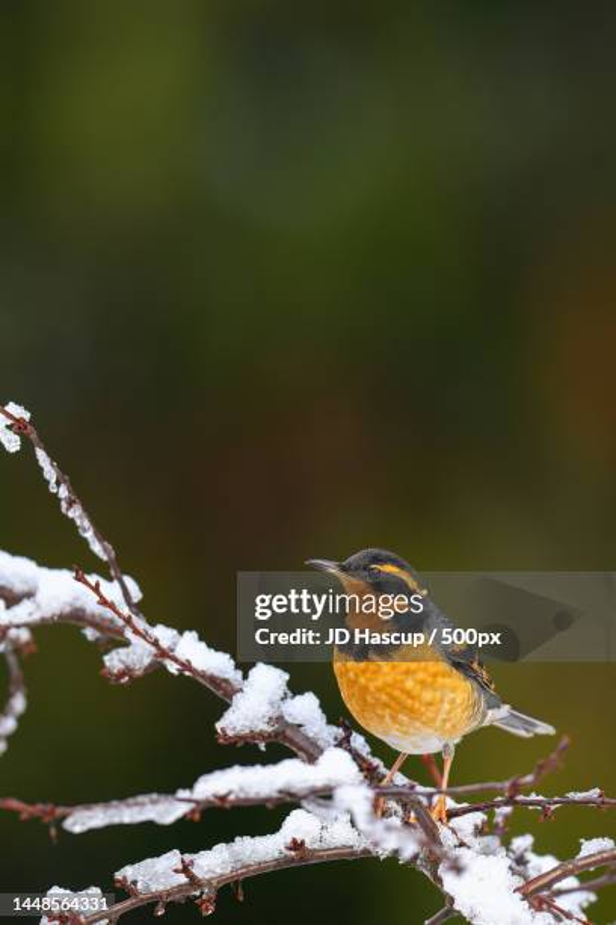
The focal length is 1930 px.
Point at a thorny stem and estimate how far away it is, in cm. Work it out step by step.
Pixel: (198, 676)
Opposite edges: (74, 573), (316, 757)
Size in the image = sqrt((316 - 74)^2 + (757 - 573)^2) = 304 px
Physical size ≈ 15.5 cm
Depth = focal length * physical size / size in the image = 1930 * 15.5 / 304 = 98.4 cm
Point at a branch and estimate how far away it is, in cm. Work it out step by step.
Pixel: (233, 865)
Opposite edges: (58, 916), (354, 832)
Size in the image = sqrt((354 - 58)^2 + (916 - 832)^2) = 308 px
Physical size ≈ 15.9 cm
Depth = focal length * physical size / size in the image = 1930 * 15.9 / 308 = 99.6 cm
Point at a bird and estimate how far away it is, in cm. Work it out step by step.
Pixel: (412, 673)
Opposite edges: (346, 561), (446, 821)
Size in the image = sqrt((446 - 346)^2 + (821 - 561)^2) = 279 px
Physical size ≈ 14.8 cm
Depth = focal length * physical size / size in the image = 1930 * 14.8 / 279 = 102.4 cm
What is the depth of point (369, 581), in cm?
101.9
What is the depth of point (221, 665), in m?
0.996
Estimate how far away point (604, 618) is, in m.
1.049
